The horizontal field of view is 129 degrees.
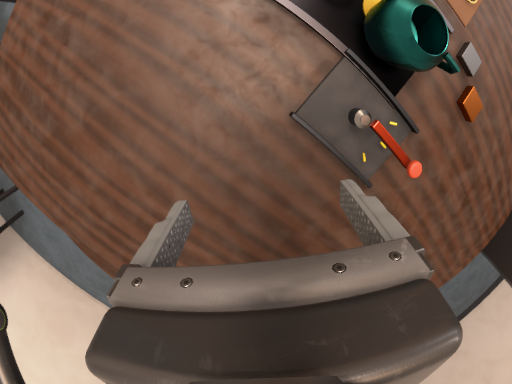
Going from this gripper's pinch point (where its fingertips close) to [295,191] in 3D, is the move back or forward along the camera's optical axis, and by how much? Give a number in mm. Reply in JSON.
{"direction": "forward", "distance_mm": 192}

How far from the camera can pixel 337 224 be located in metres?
0.382

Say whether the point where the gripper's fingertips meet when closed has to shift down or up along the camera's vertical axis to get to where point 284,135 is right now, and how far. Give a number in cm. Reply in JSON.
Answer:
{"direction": "up", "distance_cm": 8.8}

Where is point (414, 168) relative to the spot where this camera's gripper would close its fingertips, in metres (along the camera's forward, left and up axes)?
(0.082, -0.199, 0.038)

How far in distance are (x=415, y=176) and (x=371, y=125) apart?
0.093 metres

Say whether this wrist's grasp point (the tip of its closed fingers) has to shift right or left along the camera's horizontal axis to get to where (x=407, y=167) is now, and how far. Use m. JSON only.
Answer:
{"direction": "right", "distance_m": 0.192}

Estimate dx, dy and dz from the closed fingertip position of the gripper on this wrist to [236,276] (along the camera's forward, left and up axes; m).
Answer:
(-0.093, 0.012, -0.020)

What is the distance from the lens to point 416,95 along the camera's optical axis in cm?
27.9

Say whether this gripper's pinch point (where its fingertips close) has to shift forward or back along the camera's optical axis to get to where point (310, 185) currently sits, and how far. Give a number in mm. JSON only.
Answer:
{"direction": "forward", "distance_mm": 187}

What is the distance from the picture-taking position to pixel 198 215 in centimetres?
37.7

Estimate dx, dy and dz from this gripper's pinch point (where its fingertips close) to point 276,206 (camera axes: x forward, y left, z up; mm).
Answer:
(204, -27, -16)

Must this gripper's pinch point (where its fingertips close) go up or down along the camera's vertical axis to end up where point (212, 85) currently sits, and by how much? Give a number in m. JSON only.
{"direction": "up", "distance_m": 0.154}

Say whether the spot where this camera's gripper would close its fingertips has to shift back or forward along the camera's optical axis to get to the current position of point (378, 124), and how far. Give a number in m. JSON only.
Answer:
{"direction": "forward", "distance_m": 0.076}

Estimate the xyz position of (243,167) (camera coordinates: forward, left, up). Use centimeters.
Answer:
(33.9, 1.9, 3.7)

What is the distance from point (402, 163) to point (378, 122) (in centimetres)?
7.0

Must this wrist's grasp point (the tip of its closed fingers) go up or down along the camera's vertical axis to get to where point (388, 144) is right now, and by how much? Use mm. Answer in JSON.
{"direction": "up", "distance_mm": 67}

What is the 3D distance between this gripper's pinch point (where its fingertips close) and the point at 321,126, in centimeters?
19.0

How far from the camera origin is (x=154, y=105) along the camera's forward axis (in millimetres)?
297

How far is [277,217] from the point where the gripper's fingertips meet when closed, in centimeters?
21.8
